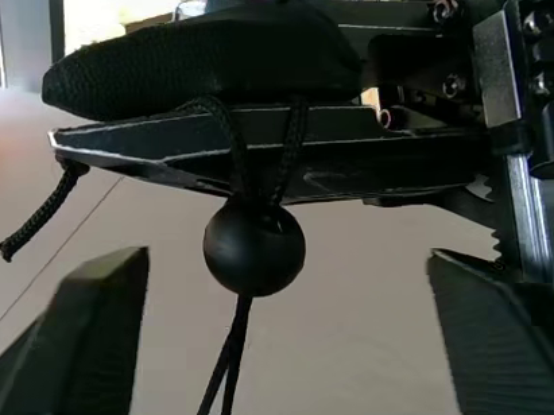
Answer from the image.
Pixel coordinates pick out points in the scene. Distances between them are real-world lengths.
Distance between the spot at (200, 182) and the spot at (4, 321) please
Round it. -> 29 centimeters.
How far away does the spot at (4, 321) sit from the point where this was shot? Round it. -> 33 centimeters.
Quick check: how far is the spot at (356, 132) from the spot at (196, 31)? Round it. -> 4 centimeters.
